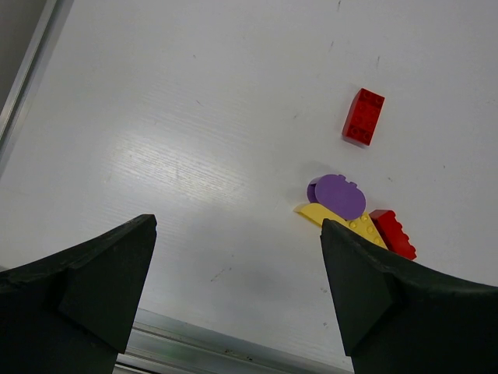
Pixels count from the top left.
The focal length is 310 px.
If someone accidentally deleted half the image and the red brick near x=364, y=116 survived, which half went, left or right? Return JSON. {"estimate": "left"}
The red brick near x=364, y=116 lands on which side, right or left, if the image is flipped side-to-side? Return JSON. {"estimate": "left"}
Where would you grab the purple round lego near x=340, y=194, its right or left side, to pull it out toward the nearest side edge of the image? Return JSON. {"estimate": "right"}
